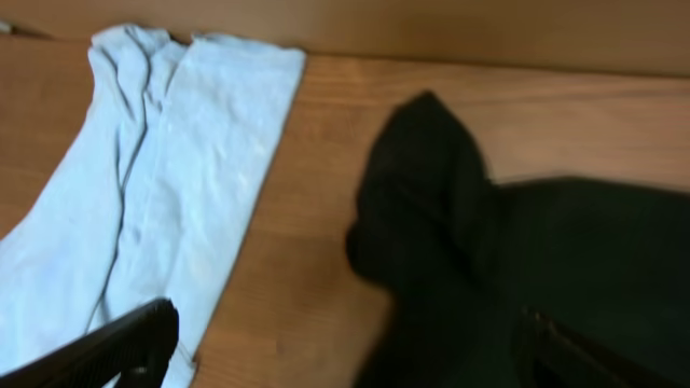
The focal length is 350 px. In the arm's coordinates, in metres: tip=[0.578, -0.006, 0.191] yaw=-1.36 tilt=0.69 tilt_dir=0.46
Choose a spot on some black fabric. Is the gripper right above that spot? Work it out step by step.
Black fabric: pixel (566, 246)
Going straight down, the gripper lands at: (390, 287)
Offset right in the image ≈ 0.127 m
Offset up in the image ≈ 0.030 m
Image right, in the arm's axes = (cos(yaw), sin(yaw)) = (cos(-1.36), sin(-1.36)) = (0.209, -0.978)
Image up, in the arm's axes = (-sin(yaw), cos(yaw)) = (0.978, 0.209)
Move = offset right × image right + offset up × image up = 0.127 × (0.209, -0.978) + 0.030 × (0.978, 0.209) = (0.056, -0.118) m
New position = tip + move = (0.578, -0.006) + (0.056, -0.118) = (0.634, -0.124) m
Distance to move = √(0.056² + (-0.118)²) = 0.131 m
Lined up (within 0.02 m)? 0.131 ≥ 0.02, so no
